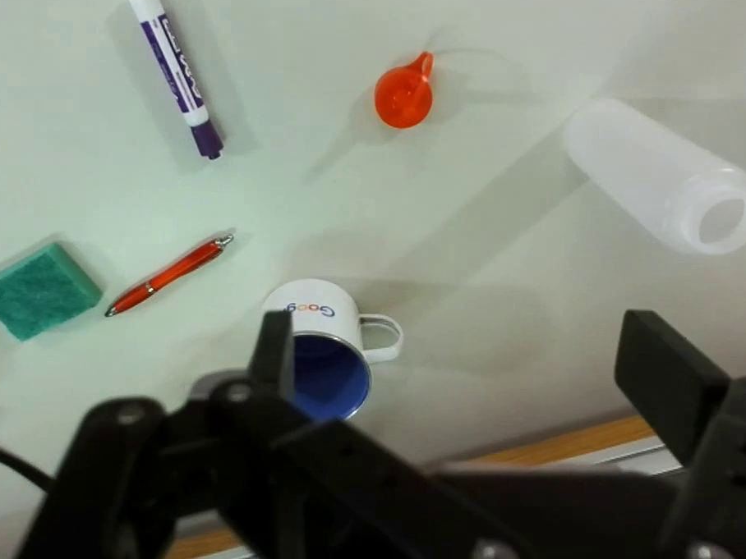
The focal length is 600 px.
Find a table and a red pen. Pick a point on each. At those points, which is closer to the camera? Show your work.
Table: at (56, 92), depth ≈ 42.9 cm
Red pen: at (169, 276), depth ≈ 49.5 cm
Compare the depths: 42.9 < 49.5
Closer to the camera: table
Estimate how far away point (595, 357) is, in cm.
56.7
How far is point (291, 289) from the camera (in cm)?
51.0
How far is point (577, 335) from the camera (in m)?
0.553
